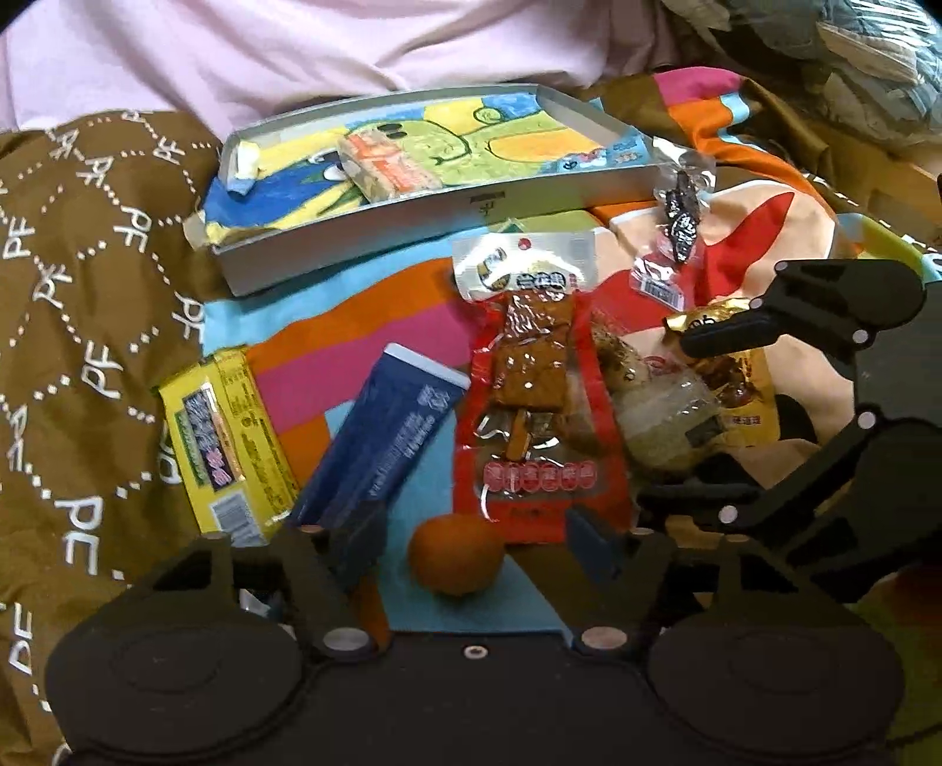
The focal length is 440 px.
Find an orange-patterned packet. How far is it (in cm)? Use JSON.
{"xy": [537, 445], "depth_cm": 20.1}
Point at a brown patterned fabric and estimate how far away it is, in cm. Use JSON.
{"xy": [106, 288], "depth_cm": 18.0}
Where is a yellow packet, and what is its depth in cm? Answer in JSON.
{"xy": [240, 485], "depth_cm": 16.8}
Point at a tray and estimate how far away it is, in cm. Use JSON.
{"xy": [269, 256], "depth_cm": 22.0}
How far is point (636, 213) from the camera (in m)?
0.285
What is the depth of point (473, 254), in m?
0.223
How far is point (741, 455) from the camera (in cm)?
19.3
